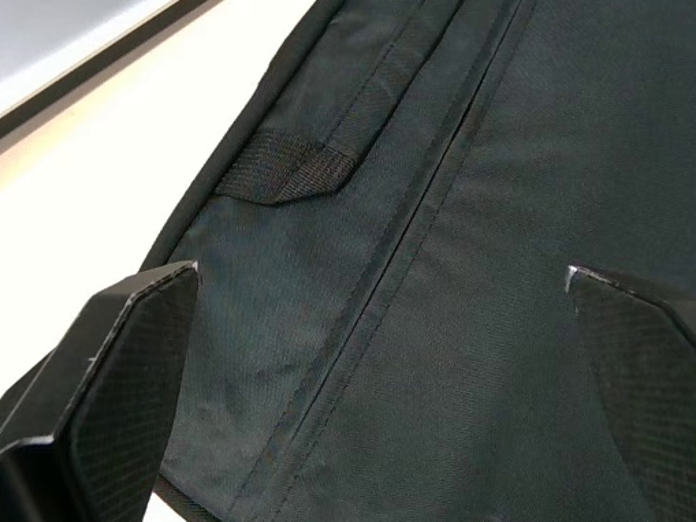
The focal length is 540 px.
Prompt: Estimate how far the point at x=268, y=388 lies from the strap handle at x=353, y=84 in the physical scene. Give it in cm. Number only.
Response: 14.2

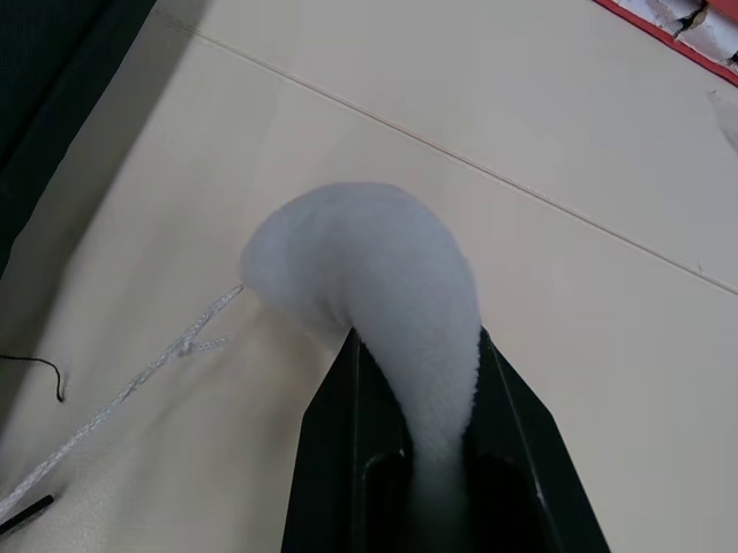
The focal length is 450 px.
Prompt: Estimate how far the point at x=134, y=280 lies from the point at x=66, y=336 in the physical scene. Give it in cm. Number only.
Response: 2.0

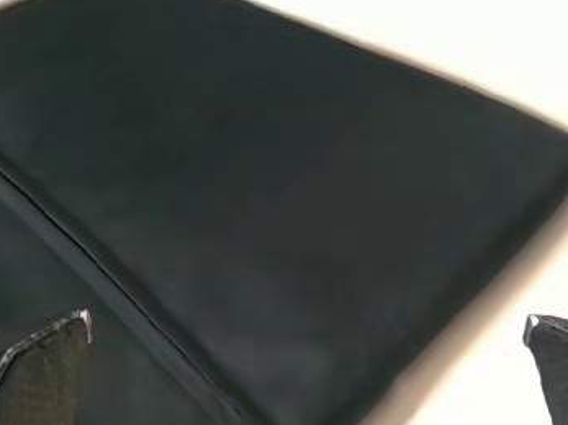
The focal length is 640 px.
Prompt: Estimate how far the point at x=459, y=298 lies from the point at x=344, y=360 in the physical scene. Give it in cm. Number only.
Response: 4.9

